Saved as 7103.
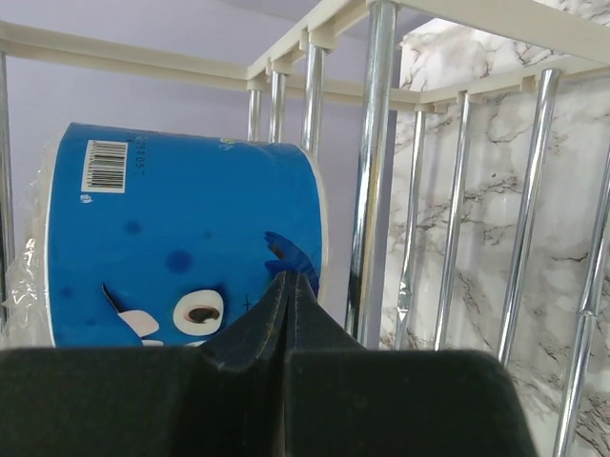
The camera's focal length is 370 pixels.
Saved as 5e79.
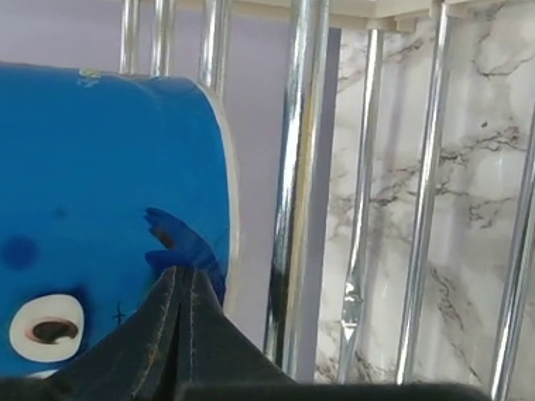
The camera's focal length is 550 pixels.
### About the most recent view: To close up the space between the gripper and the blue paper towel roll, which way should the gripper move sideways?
Left

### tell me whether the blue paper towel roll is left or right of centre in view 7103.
Left

